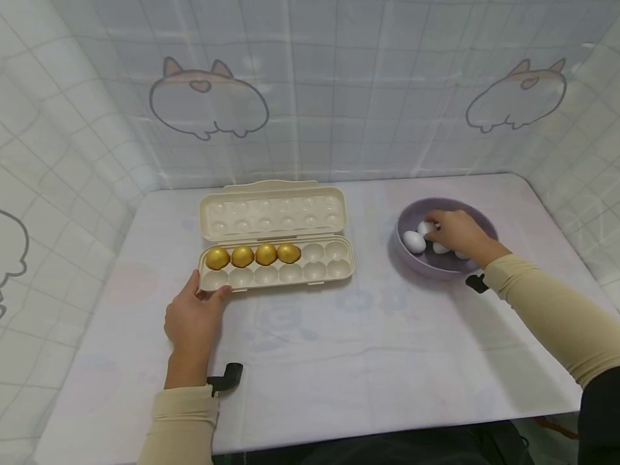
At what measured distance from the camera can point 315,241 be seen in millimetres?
629

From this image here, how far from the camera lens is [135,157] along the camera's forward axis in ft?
2.352

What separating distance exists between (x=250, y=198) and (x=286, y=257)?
0.538ft

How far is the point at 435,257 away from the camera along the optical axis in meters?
0.620

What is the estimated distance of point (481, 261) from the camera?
1.617 feet

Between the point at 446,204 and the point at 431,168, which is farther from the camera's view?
the point at 431,168

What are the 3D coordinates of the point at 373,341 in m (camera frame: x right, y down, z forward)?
(0.114, 0.218, 0.531)

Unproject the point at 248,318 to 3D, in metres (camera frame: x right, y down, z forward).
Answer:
(-0.113, 0.178, 0.577)

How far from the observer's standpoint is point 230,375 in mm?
495

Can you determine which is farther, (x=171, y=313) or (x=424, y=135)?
(x=424, y=135)

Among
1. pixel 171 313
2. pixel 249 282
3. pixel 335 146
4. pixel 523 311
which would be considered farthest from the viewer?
pixel 335 146

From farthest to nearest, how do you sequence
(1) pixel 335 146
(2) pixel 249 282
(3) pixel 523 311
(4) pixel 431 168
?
(4) pixel 431 168
(1) pixel 335 146
(2) pixel 249 282
(3) pixel 523 311

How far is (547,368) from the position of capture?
1.563 ft

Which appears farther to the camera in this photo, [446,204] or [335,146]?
[335,146]

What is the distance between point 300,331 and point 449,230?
347mm

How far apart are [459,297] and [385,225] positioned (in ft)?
0.795

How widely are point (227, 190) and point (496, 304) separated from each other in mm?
598

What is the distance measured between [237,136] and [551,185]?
2.409ft

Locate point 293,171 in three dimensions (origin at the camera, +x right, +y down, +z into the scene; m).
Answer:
(-0.039, -0.168, 0.758)

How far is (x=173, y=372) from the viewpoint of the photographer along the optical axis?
0.456 metres

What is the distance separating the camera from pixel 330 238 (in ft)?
2.050

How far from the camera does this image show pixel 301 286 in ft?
2.004

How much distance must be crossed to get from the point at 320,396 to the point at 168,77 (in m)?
0.642
